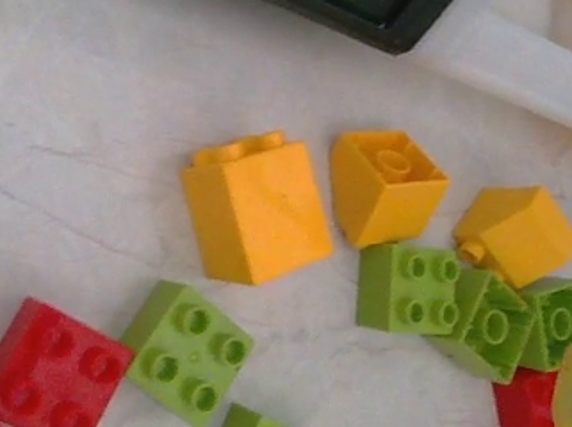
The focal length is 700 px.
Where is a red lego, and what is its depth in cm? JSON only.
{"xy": [52, 378], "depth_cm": 18.9}
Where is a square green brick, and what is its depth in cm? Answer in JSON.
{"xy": [189, 347], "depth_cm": 21.0}
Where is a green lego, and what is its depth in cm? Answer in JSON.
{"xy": [408, 280], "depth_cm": 25.3}
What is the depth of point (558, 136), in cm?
33.8
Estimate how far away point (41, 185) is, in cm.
21.3
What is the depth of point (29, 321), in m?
0.192
